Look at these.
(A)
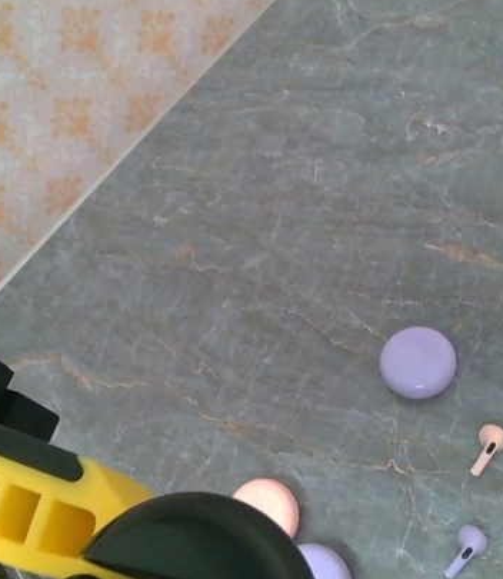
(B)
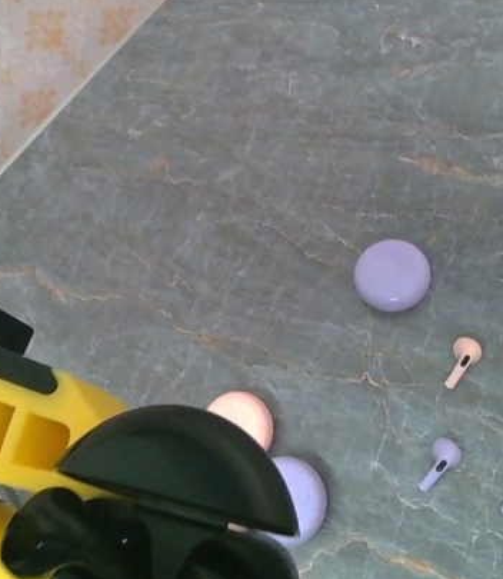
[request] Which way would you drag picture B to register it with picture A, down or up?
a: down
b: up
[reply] a
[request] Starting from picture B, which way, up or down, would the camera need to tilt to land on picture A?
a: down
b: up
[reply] b
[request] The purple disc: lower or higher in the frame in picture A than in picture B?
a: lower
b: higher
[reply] a
